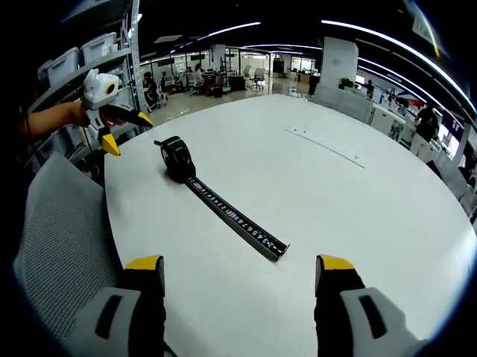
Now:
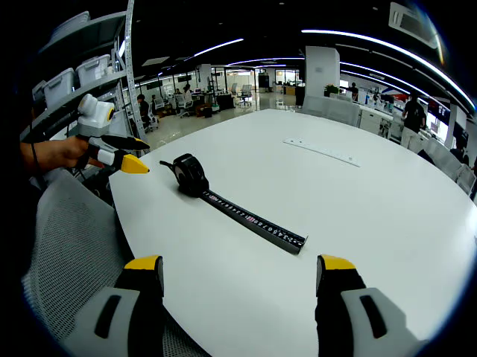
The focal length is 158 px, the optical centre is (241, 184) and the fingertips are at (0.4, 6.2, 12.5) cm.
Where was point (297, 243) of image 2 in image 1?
[277, 250]
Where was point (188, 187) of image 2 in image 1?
[174, 172]
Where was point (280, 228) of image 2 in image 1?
[261, 229]
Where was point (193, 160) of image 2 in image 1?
[180, 143]
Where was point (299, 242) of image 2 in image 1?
[280, 249]
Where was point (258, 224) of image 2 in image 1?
[238, 221]
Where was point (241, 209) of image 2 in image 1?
[224, 201]
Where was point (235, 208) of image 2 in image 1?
[218, 200]
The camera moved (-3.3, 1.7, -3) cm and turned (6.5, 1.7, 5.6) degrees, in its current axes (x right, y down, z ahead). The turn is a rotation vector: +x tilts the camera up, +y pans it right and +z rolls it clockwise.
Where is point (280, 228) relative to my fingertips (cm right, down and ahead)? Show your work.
Match in image 1: (261, 229)
Lens distortion: small
With the camera's turn undone = (261, 229) rotated by (-6.5, -1.7, -5.6) degrees = (262, 247)
Parallax in y = 247 - 228 = 19 px
Pixels from centre = 247 - 184 = 63 px
Depth = (focal length * move down - pixels from centre * move ahead) / parallax = (158 * 1.7 - 63 * (-3)) / 19 = (268.6 - (-189)) / 19 = 457.6 / 19 = 24.1 cm
Right of the camera ~ 6.3 cm
Down from the camera ~ 7.2 cm
From the fingertips = (right, down, depth) - fingertips = (6.3, 7.2, 24.1) - (0.4, 6.2, 12.5) = (5.9, 1.0, 11.6) cm
If I closed now, would that point be between the fingertips? no
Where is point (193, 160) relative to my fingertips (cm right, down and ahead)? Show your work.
Match in image 1: (180, 143)
Lens distortion: too large to triangulate
Depth by eye ~ 32.6 cm
Right of the camera ~ -10.3 cm
Down from the camera ~ -5.2 cm
From the fingertips = (right, down, depth) - fingertips = (-10.3, -5.2, 32.6) - (0.4, 6.2, 12.5) = (-10.7, -11.4, 20.1) cm
If I closed now, would that point be between the fingertips? no
